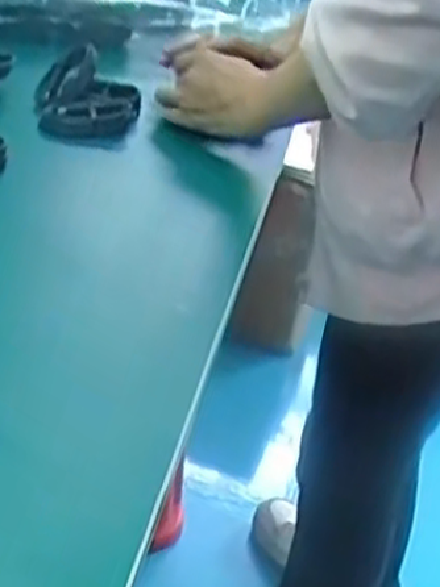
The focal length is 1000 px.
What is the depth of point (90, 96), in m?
0.778
